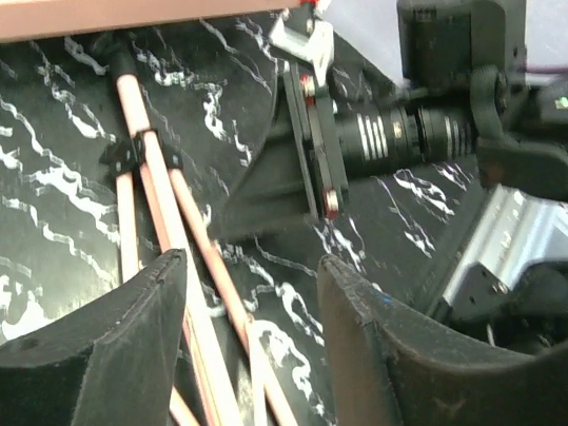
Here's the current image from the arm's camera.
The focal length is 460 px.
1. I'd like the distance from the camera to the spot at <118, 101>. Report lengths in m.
About 0.428 m.
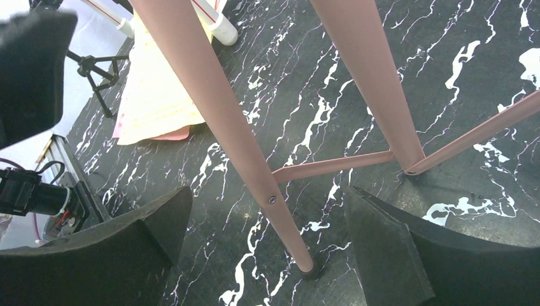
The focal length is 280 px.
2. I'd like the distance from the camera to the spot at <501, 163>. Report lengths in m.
About 0.213 m.
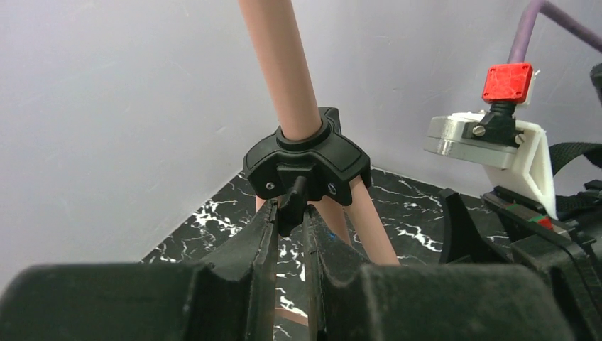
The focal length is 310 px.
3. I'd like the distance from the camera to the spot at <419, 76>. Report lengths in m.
About 0.433 m.
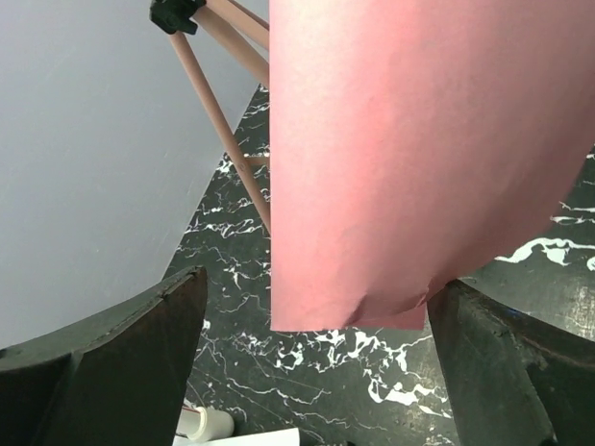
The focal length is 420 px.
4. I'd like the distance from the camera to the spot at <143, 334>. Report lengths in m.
About 0.101 m.
